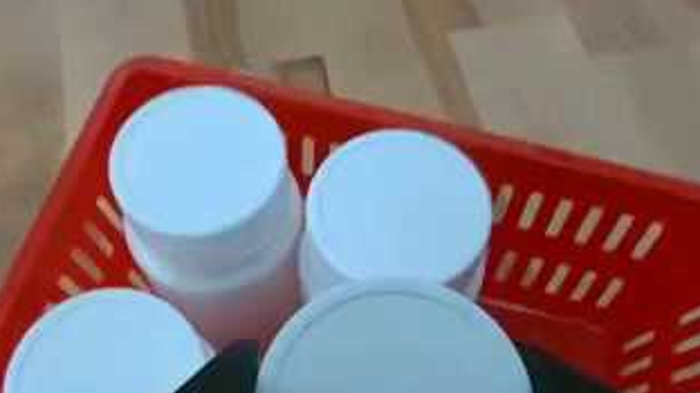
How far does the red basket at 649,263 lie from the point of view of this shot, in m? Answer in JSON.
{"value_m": 0.175}

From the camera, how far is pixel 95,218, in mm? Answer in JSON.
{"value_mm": 163}

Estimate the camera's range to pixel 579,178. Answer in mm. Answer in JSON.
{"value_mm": 165}

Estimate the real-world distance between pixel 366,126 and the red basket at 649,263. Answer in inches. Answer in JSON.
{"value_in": 2.9}

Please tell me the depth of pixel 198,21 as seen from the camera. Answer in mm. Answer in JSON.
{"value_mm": 258}

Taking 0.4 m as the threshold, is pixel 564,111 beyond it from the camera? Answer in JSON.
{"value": false}

